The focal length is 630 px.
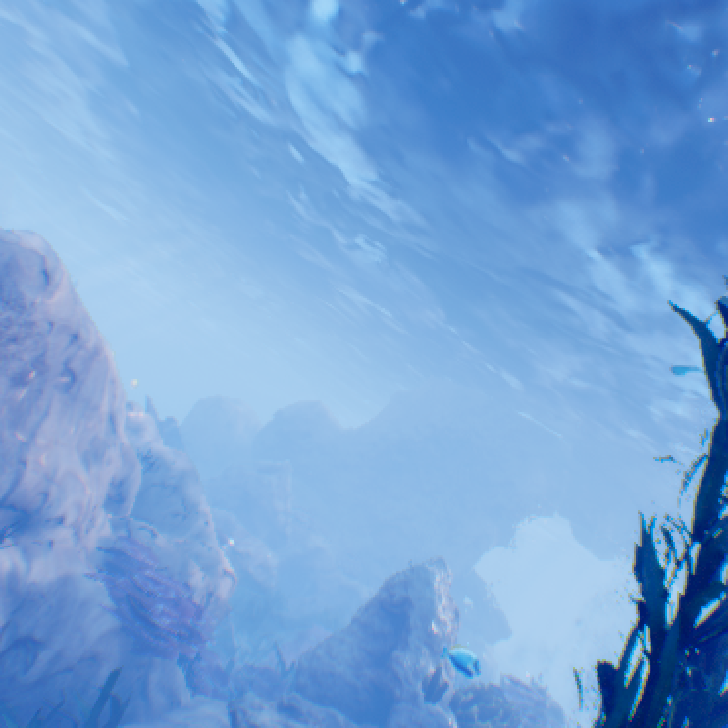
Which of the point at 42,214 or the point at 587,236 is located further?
the point at 42,214

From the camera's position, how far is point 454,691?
13.2 m

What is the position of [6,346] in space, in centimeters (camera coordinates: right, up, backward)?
(-533, 38, -1014)

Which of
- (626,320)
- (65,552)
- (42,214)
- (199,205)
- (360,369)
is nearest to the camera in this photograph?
(65,552)

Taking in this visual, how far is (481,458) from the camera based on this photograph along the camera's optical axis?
31278 millimetres

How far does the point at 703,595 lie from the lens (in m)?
3.38

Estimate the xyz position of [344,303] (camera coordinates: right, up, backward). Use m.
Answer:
(-0.83, 3.18, -30.78)

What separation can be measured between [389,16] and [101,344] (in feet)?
27.6

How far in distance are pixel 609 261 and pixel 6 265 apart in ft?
41.2

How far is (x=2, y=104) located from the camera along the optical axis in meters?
32.8

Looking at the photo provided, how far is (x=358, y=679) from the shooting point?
12821 millimetres

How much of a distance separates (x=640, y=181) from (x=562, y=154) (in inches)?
66.7

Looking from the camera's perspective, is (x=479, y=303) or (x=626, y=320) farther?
(x=479, y=303)

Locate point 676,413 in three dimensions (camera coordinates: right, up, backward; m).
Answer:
(10.66, -1.56, -20.80)

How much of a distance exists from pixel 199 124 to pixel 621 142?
15.2 meters

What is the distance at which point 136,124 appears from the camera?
24687 mm

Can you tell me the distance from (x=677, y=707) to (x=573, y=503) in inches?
1098

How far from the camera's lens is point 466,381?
31.3m

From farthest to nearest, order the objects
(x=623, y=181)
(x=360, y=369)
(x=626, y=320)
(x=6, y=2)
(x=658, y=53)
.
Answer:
(x=360, y=369)
(x=6, y=2)
(x=626, y=320)
(x=623, y=181)
(x=658, y=53)

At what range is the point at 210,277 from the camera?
42426 millimetres

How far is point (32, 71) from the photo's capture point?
25.9 meters

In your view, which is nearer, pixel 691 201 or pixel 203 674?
pixel 691 201

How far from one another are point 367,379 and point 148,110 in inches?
981
